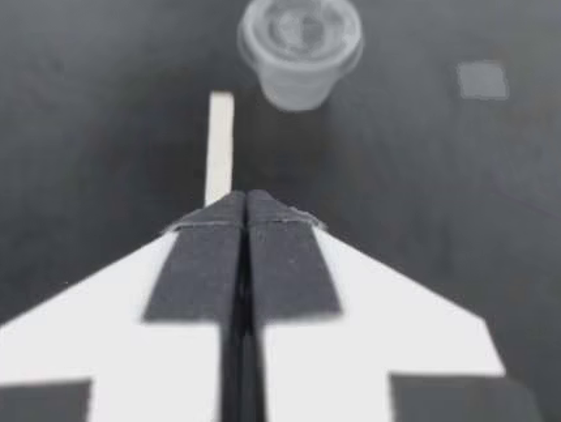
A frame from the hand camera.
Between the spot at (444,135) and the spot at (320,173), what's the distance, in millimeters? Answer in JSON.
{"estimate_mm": 52}
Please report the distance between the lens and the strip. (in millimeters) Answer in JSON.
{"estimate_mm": 319}
